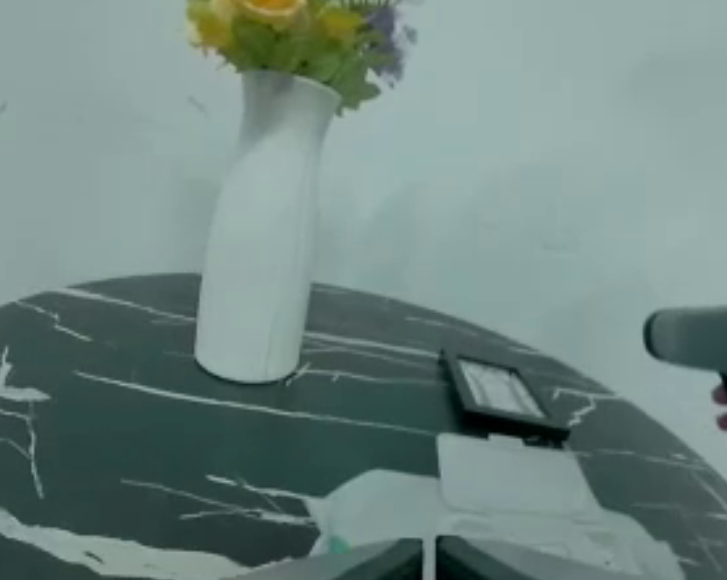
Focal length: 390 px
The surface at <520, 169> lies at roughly 638 mm from the camera.
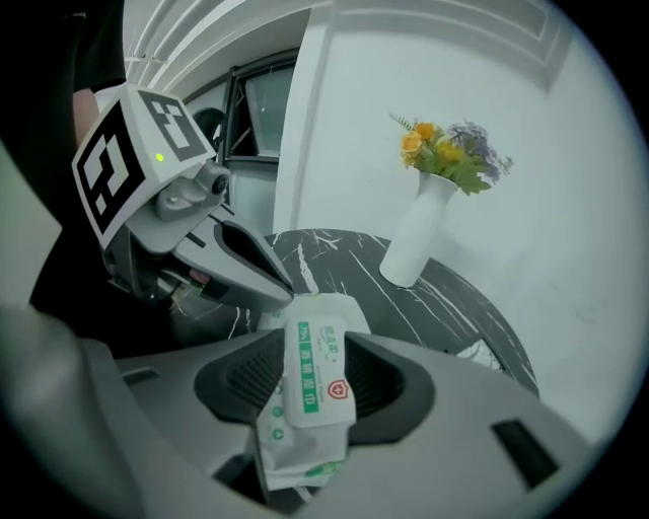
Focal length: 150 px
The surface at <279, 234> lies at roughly 428 mm from the camera.
